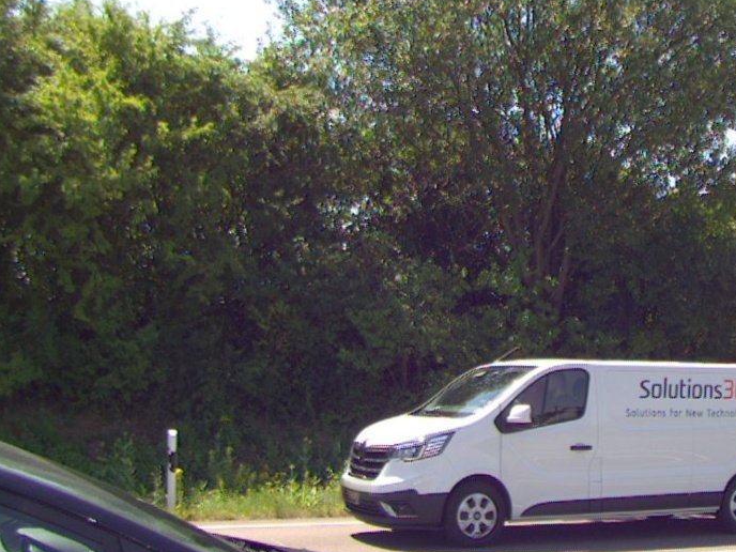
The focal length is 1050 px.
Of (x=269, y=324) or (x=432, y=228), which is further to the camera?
(x=432, y=228)

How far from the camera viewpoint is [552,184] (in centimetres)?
2159

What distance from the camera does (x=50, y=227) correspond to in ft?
58.8

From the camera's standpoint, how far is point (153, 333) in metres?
18.7

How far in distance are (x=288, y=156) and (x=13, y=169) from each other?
5.67 metres

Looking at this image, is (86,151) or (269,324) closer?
(86,151)

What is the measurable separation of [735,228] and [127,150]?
11528mm

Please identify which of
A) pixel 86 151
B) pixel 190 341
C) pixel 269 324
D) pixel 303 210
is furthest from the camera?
pixel 303 210

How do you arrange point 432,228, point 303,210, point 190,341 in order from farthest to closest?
1. point 432,228
2. point 303,210
3. point 190,341

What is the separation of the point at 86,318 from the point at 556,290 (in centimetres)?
922

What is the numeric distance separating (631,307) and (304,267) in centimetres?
731

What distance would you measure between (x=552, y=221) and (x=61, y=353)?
974 centimetres

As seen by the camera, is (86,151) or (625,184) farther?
(625,184)

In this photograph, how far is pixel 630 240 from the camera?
20.7 metres

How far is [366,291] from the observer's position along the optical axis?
19.6 metres

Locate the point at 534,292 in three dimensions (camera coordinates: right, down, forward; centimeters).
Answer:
(328, 31, 2049)

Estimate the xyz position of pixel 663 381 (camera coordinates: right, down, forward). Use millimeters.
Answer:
(3323, 1123, 11518)

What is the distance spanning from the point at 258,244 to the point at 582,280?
635 centimetres

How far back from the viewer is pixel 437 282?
22.2 metres

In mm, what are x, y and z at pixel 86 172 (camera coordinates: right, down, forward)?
(-4843, -1668, 19359)

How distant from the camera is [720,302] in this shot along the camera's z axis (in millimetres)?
21608

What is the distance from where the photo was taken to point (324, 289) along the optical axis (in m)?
19.1

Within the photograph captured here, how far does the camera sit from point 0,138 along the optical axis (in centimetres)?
1641
